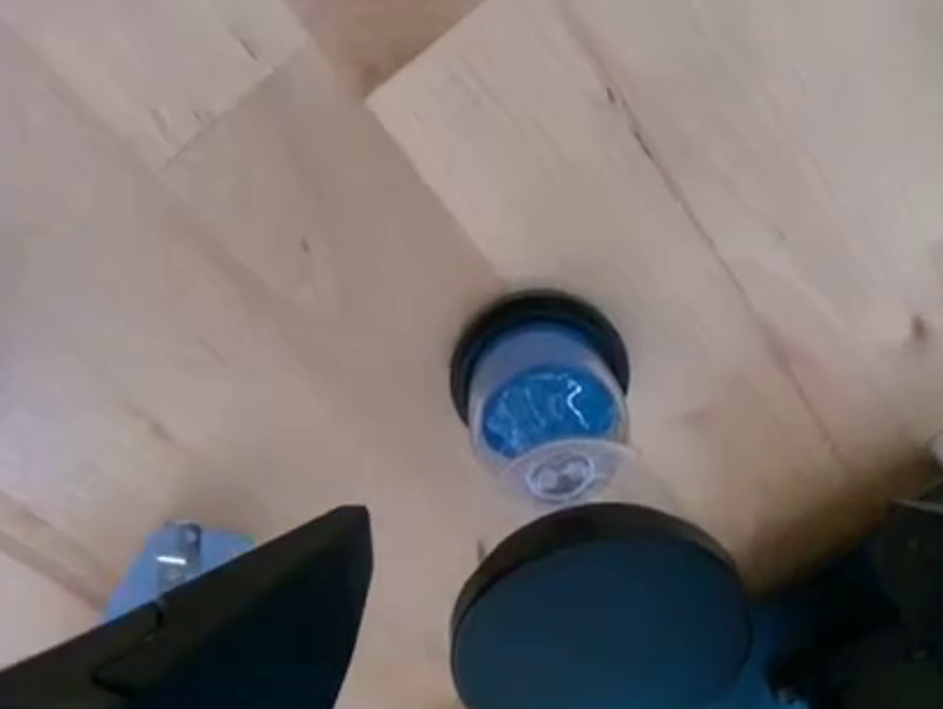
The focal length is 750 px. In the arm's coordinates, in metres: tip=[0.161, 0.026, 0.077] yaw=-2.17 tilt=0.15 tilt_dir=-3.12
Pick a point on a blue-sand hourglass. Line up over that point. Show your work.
Blue-sand hourglass: pixel (548, 427)
Going straight down, the gripper lands at: (636, 538)
Error right in the picture ≈ -0.009 m
Error up in the picture ≈ -0.013 m, after correcting for the viewing angle (in raw pixels, the point is above the landing spot)
Picture right, in the arm's axes = (cos(yaw), sin(yaw)) = (cos(-2.17), sin(-2.17)) = (-0.564, -0.826)
Picture up, in the arm's axes = (-sin(yaw), cos(yaw)) = (0.826, -0.564)
Move = error right · picture right + error up · picture up = -0.009 · (-0.564, -0.826) + (-0.013) · (0.826, -0.564) = (-0.006, 0.015) m
Target = tip + move = (0.161, 0.026) + (-0.006, 0.015) = (0.155, 0.041) m
Length of the move = √((-0.006)² + 0.015²) = 0.016 m
Lined up to begin with (within 0.02 m)? 0.016 < 0.02, so yes
